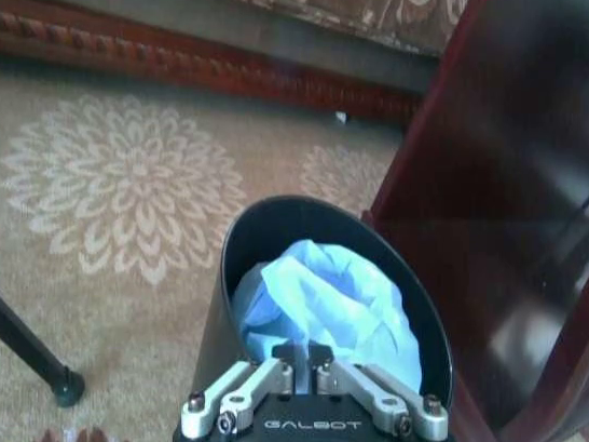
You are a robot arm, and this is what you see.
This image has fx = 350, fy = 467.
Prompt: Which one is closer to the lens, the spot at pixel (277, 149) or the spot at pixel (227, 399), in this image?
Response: the spot at pixel (227, 399)

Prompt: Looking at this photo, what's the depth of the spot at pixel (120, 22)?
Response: about 70.9 centimetres

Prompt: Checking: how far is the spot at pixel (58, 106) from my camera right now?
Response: about 73.5 centimetres

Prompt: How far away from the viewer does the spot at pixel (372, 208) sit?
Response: about 79.8 centimetres

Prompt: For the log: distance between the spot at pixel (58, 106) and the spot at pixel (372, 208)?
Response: about 69.7 centimetres

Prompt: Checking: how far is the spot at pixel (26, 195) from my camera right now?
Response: about 57.6 centimetres

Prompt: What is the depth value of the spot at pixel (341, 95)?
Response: about 104.4 centimetres

